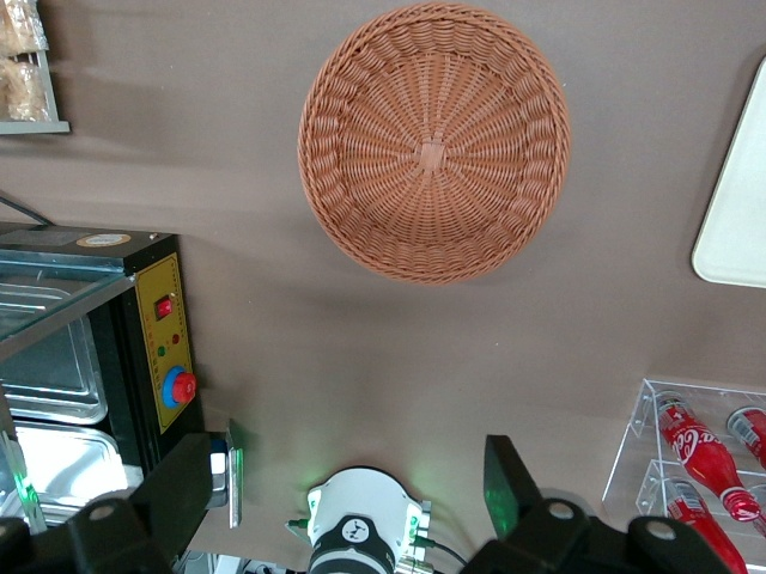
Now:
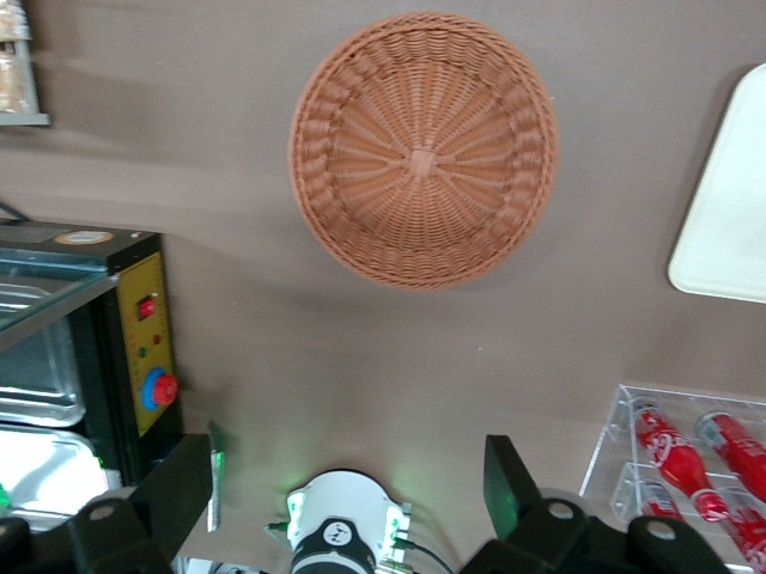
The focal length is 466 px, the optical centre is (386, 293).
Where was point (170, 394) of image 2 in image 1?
[190, 391]
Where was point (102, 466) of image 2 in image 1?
[124, 463]
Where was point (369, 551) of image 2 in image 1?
[387, 549]
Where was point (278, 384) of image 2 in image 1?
[295, 382]
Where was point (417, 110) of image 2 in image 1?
[425, 103]
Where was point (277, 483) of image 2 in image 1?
[297, 480]
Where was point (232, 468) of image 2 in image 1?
[252, 465]
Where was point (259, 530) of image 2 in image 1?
[280, 526]
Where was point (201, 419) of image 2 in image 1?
[221, 416]
